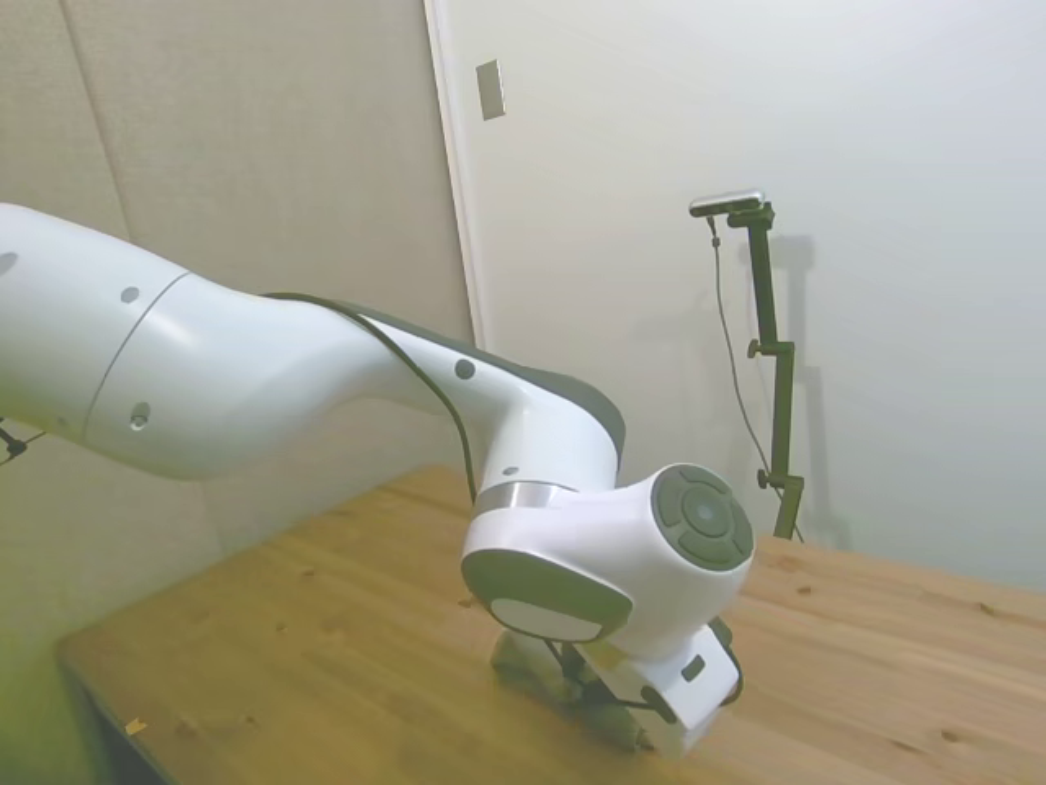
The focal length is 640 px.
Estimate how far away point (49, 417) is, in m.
0.310
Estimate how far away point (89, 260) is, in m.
0.310
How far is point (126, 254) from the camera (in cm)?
32.6
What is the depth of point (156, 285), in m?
0.320
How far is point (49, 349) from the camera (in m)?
0.294
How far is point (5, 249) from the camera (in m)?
0.296
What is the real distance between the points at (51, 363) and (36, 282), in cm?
3.8
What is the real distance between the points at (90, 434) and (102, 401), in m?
0.023
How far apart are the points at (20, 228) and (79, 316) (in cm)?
5.5
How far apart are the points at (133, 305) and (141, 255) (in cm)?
3.8
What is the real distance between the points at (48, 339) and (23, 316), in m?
0.014
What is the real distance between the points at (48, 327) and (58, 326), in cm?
0.4
